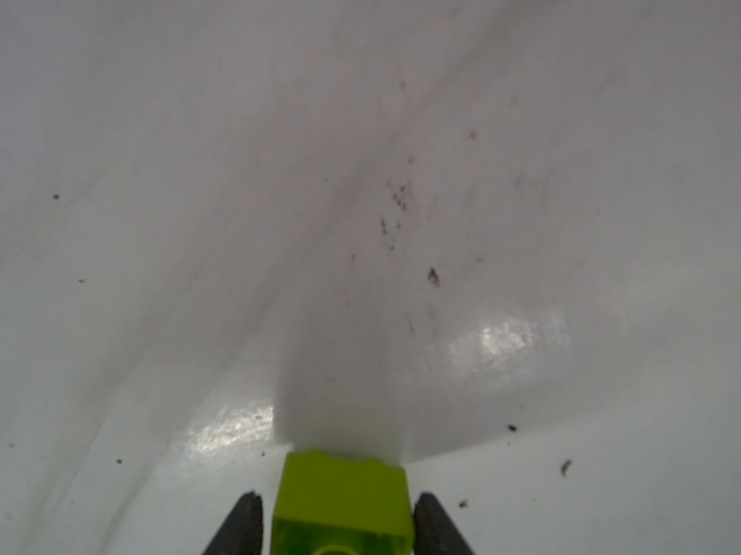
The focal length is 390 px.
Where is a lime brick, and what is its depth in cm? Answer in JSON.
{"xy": [341, 543], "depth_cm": 8.8}
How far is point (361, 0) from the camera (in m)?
0.076
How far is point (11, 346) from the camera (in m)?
0.103
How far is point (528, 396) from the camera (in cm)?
10.1
